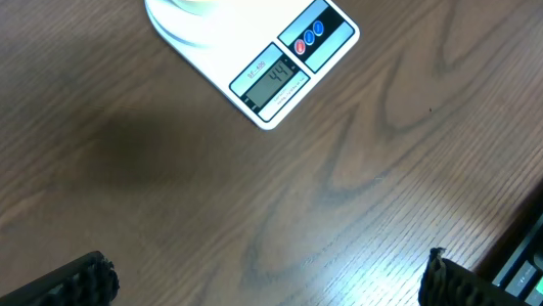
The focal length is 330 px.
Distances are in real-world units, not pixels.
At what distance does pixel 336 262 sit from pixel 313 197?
0.225 feet

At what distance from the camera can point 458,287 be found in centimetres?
8.2

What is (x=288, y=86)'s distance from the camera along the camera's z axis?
13.53 inches

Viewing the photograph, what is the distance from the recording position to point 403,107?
1.176ft

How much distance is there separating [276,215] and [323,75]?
15.3cm

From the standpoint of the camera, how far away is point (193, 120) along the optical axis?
13.87 inches

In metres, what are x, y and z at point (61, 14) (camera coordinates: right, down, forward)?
(-0.236, -0.155, 0.373)

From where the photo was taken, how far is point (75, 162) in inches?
13.48

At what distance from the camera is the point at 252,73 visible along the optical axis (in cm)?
34.1

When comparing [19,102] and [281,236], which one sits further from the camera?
[19,102]

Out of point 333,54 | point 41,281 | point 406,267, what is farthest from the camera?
point 333,54

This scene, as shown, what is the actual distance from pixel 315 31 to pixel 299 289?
0.26 m

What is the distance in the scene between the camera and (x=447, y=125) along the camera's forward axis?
0.36 m

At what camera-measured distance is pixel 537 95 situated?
36.4cm

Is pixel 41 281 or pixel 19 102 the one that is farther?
pixel 19 102

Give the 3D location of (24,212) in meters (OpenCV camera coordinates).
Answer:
(-0.251, 0.060, 0.332)

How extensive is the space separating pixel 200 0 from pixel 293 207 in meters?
0.21

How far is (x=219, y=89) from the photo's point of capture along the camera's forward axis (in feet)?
1.13

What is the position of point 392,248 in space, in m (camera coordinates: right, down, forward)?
(0.121, 0.096, 0.332)

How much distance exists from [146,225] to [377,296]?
0.787ft

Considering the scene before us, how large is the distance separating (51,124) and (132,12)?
0.494ft

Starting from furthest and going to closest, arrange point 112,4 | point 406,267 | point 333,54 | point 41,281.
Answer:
point 112,4 → point 333,54 → point 406,267 → point 41,281

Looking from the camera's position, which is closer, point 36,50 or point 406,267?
point 406,267
